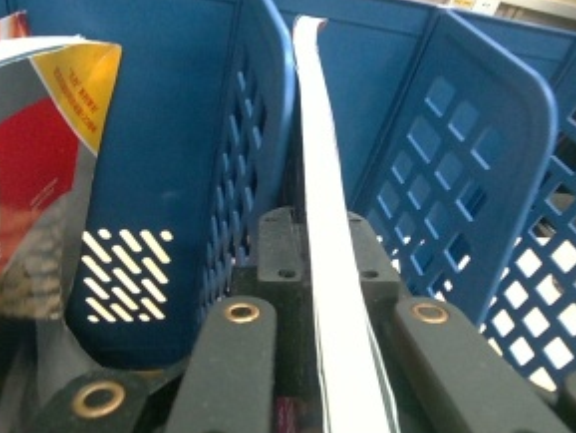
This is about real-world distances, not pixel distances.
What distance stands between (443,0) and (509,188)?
1.470 metres

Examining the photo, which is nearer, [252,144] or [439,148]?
[252,144]

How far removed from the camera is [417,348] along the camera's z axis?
6.4 centimetres

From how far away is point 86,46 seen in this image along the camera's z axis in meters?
0.149

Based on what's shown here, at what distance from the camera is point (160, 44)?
166mm

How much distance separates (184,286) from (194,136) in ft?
0.354

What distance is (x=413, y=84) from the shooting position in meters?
0.196

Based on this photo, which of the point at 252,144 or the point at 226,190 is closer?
the point at 252,144

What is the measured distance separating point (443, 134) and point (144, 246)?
0.533ft

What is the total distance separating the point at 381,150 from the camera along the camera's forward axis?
0.219m

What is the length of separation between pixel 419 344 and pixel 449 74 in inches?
5.50

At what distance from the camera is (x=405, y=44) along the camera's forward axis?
0.190m

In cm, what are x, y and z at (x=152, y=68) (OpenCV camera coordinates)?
(-5.5, -5.9, 17.1)

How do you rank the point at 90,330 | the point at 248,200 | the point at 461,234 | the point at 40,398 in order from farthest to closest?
1. the point at 90,330
2. the point at 40,398
3. the point at 461,234
4. the point at 248,200

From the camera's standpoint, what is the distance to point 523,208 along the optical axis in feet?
0.456

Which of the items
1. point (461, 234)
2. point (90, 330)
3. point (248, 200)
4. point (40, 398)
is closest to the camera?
point (248, 200)

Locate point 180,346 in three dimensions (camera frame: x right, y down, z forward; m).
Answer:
(-0.077, 0.093, 0.303)

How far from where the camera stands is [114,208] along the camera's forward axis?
0.214 meters

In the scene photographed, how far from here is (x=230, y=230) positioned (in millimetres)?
165

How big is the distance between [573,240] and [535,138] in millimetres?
105

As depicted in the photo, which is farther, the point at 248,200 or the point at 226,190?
the point at 226,190

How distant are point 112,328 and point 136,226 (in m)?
0.093

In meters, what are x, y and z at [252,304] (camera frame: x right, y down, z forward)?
(-0.006, 0.015, 0.072)
